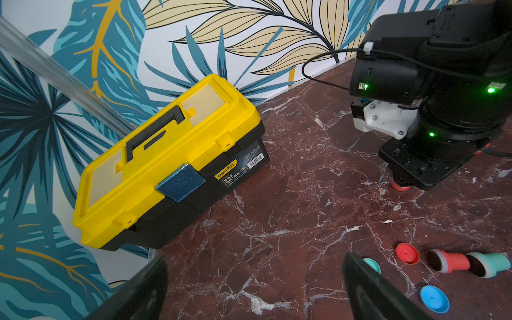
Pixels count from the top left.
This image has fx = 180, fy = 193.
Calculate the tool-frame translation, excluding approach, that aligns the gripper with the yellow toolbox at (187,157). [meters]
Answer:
0.115 m to the left, 0.045 m down
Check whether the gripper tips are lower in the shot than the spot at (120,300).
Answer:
no
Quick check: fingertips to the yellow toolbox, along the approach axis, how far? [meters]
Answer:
roughly 0.209 m
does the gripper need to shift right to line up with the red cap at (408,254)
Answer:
yes
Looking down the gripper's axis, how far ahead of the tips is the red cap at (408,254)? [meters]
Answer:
roughly 0.113 m
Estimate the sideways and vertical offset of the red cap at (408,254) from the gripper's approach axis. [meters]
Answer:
0.224 m to the right, 0.147 m down
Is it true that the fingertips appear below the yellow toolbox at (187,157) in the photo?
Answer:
yes
